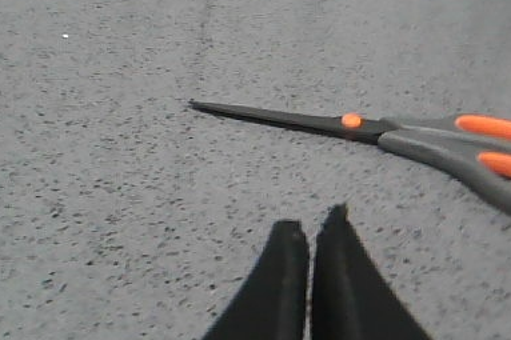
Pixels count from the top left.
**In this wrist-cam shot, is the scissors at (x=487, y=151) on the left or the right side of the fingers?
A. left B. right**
B

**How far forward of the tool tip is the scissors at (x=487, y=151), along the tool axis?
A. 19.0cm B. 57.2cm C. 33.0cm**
A

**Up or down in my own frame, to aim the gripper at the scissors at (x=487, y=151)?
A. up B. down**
B

